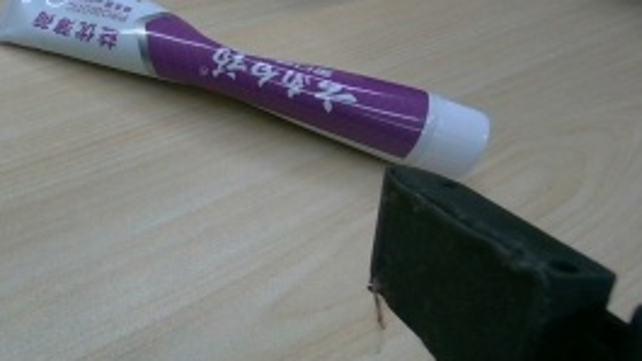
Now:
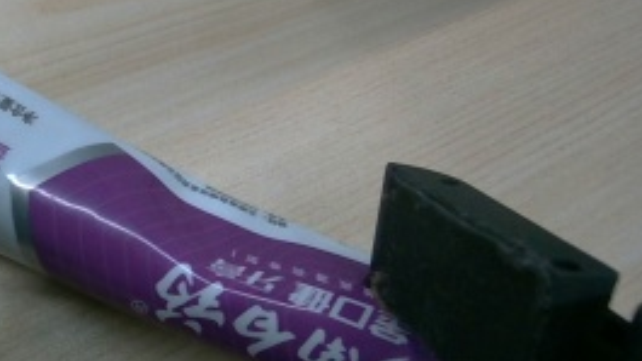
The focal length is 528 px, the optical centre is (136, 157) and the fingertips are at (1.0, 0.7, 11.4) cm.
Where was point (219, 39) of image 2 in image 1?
[219, 1]
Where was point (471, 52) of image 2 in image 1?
[359, 14]
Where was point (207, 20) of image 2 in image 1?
out of view
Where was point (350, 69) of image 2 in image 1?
[292, 17]
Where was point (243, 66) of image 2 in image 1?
[234, 13]
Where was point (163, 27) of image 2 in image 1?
out of view
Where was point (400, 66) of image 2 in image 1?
[320, 18]
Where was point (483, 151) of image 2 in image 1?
[368, 54]
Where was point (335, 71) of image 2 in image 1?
[285, 18]
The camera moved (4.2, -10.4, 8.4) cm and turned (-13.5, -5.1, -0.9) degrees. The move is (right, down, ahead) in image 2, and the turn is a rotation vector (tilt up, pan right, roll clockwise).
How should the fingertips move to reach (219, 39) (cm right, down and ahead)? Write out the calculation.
Match in image 1: (219, 1)
Lens distortion: small
With the camera's turn undone = (219, 1) rotated by (13.5, 5.1, 0.9) degrees = (284, -150)
Disparity in y = -150 − 39 = -189 px
Pixels from centre = -150 − 157 = -307 px
Depth = (focal length × move down − pixels from centre × move ahead) ÷ disparity = (528 × (-10.4) − (-307) × 8.4) ÷ (-189) = (-5491.2 − (-2578.8)) ÷ (-189) = -2912.4 ÷ (-189) = 15.4 cm
Right of the camera = (x − centre x) × depth ÷ focal length = (219 − 136) × 15.4 ÷ 528 = 2.4 cm
Down from the camera = (y − centre y) × depth ÷ focal length = (39 − 157) × 15.4 ÷ 528 = -3.4 cm
Offset = (right, down, depth) − fingertips = (2.4, -3.4, 15.4) − (1.0, 0.7, 11.4) = (1.4, -4.1, 4.0) cm
Between the fingers? no
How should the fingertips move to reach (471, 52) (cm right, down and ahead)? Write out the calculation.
Match in image 1: (359, 14)
Lens distortion: small
With the camera's turn undone = (359, 14) rotated by (13.5, 5.1, 0.9) degrees = (447, -138)
Disparity in y = -138 − 52 = -190 px
Pixels from centre = -138 − 157 = -295 px
Depth = (focal length × move down − pixels from centre × move ahead) ÷ disparity = (528 × (-10.4) − (-295) × 8.4) ÷ (-190) = (-5491.2 − (-2478)) ÷ (-190) = -3013.2 ÷ (-190) = 15.9 cm
Right of the camera = (x − centre x) × depth ÷ focal length = (471 − 136) × 15.9 ÷ 528 = 10.1 cm
Down from the camera = (y − centre y) × depth ÷ focal length = (52 − 157) × 15.9 ÷ 528 = -3.2 cm
Offset = (right, down, depth) − fingertips = (10.1, -3.2, 15.9) − (1.0, 0.7, 11.4) = (9.1, -3.9, 4.5) cm
Between the fingers? no
